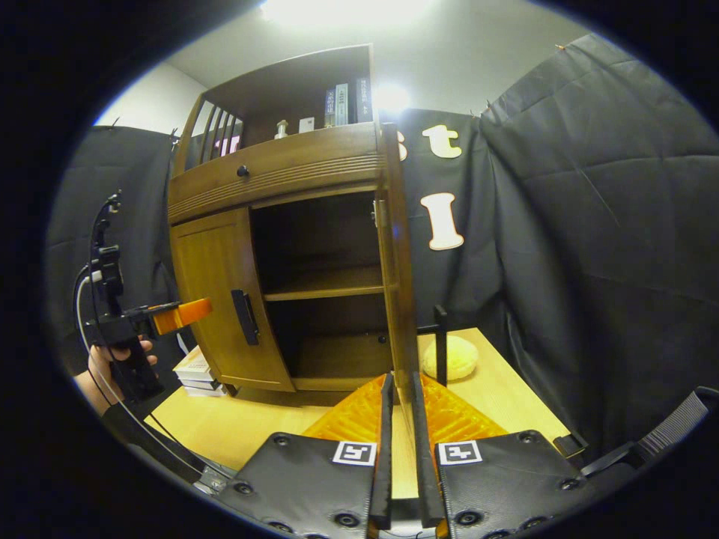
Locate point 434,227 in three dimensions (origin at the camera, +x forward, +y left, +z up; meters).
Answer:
(1.092, -0.353, 0.228)

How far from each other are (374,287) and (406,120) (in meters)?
1.16

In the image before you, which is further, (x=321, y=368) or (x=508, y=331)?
(x=508, y=331)

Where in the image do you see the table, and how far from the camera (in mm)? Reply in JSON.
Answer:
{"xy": [249, 419], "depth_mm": 515}

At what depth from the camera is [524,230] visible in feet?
2.80

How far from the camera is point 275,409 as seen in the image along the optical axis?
22.45 inches

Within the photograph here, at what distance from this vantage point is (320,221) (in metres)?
0.82

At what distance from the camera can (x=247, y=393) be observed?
654 mm

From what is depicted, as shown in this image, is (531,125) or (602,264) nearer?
(602,264)

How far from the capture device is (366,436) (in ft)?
0.23

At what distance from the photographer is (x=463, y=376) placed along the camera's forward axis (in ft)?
1.98

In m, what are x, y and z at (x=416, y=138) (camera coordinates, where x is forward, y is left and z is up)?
(1.075, -0.268, 0.787)

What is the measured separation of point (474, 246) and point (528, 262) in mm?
292

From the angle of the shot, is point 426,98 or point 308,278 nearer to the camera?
point 308,278

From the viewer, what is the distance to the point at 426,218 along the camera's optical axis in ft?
3.58

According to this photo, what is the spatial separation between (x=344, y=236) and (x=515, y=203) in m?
0.78

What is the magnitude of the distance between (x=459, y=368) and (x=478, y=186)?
0.98 meters

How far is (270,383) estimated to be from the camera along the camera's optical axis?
21.85 inches
